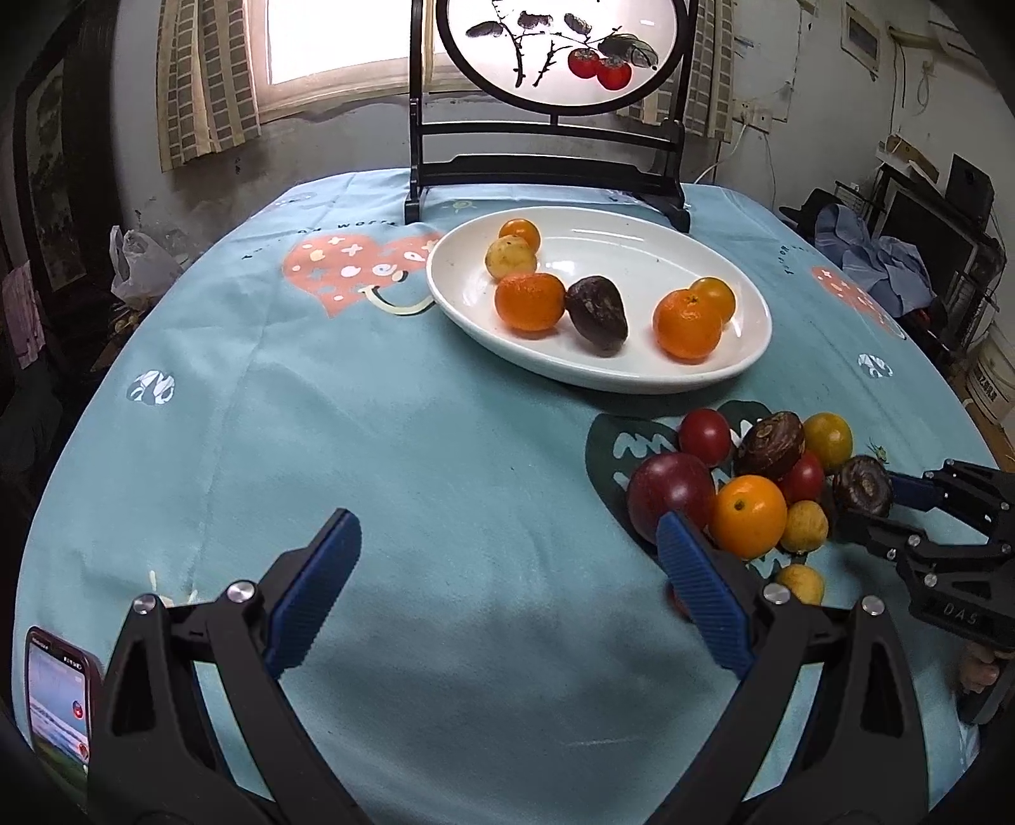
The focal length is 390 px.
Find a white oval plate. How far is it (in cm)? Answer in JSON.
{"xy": [650, 262], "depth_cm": 33.2}
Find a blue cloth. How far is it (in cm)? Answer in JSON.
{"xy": [502, 666], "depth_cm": 11.9}
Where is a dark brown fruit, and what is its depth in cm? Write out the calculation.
Pixel: (594, 302)
Edge pixels: (583, 278), (613, 350)
Size in pixels = √((613 − 583)² + (350 − 278)²) = 78 px
Real size ≈ 4.6 cm
Depth = focal length × real size ÷ size in pixels = 390 × 4.6 ÷ 78 = 23.0 cm
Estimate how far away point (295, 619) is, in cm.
6.6
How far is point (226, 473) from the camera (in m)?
0.161
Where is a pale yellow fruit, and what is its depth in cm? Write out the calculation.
Pixel: (509, 256)
Edge pixels: (484, 262), (533, 251)
Size in pixels = √((533 − 484)² + (262 − 251)²) = 50 px
Real size ≈ 3.6 cm
Depth = focal length × real size ÷ size in pixels = 390 × 3.6 ÷ 50 = 28.1 cm
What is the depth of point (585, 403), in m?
0.204
